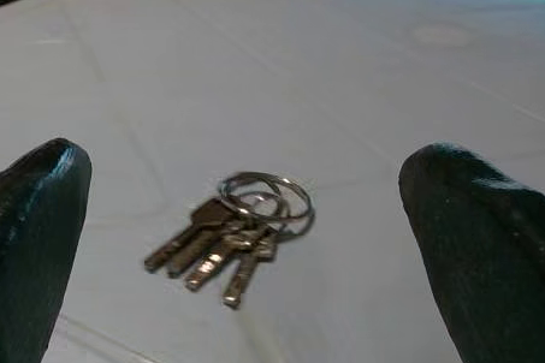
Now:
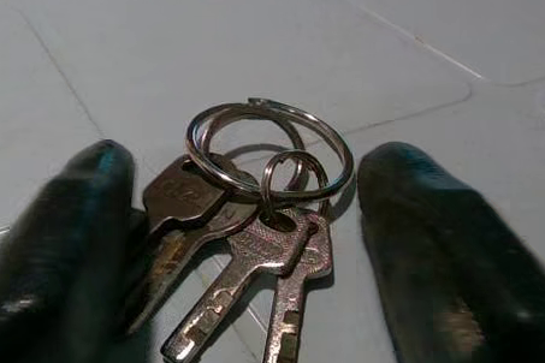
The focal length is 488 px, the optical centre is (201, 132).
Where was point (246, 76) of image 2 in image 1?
[249, 152]
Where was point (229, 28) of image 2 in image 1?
[245, 124]
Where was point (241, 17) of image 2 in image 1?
[254, 117]
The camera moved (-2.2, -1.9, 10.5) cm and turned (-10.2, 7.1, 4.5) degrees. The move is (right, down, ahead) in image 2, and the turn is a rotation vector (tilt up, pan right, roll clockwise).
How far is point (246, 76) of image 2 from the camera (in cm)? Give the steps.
In image 1: (249, 152)
Lens distortion: small
With the camera's turn undone = (249, 152) rotated by (10.2, -7.1, -4.5) degrees = (186, 63)
Disparity in x = 186 - 246 = -60 px
Pixels from centre = 186 - 201 = -15 px
Depth = (focal length * move right - pixels from centre * move ahead) / disparity = (488 * (-2.2) - (-15) * 10.5) / (-60) = (-1073.6 - (-157.5)) / (-60) = -916.1 / (-60) = 15.3 cm
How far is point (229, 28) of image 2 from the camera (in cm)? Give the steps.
In image 1: (245, 124)
Lens distortion: small
With the camera's turn undone = (245, 124) rotated by (10.2, -7.1, -4.5) degrees = (180, 35)
Disparity in x = 180 - 229 = -49 px
Pixels from centre = 180 - 201 = -21 px
Depth = (focal length * move right - pixels from centre * move ahead) / disparity = (488 * (-2.2) - (-21) * 10.5) / (-49) = (-1073.6 - (-220.5)) / (-49) = -853.1 / (-49) = 17.4 cm
